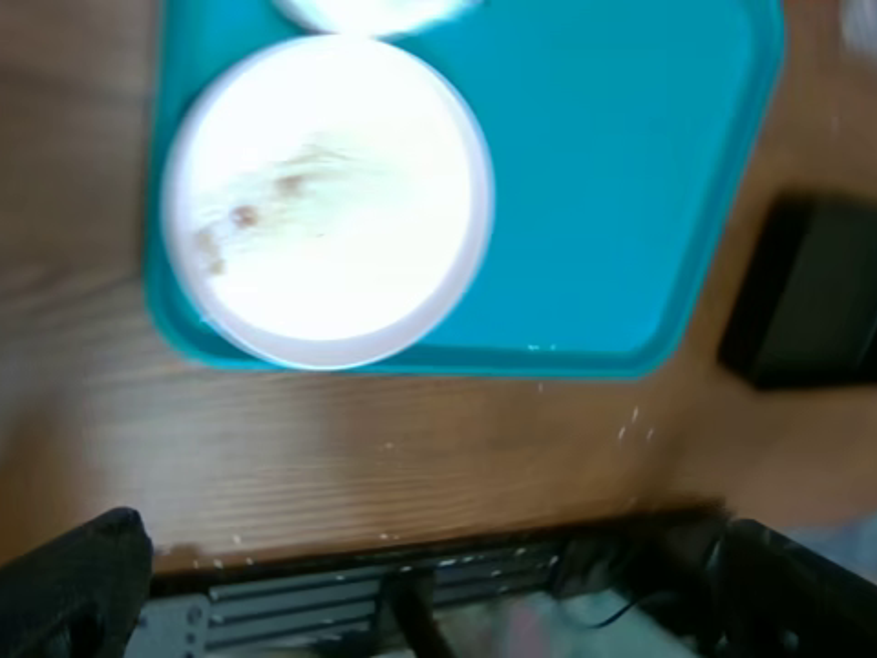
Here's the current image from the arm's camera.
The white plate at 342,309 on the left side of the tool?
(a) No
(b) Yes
(b) Yes
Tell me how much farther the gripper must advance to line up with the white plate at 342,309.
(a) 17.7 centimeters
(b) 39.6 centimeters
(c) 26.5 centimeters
(c) 26.5 centimeters
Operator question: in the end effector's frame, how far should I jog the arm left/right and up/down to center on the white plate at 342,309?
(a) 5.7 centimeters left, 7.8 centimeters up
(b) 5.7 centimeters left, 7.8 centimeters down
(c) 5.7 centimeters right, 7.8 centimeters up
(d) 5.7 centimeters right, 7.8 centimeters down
(b) 5.7 centimeters left, 7.8 centimeters down
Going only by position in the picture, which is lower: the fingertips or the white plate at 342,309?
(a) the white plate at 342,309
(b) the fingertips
(b) the fingertips
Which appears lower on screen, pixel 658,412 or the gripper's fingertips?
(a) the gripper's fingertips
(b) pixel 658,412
(a) the gripper's fingertips
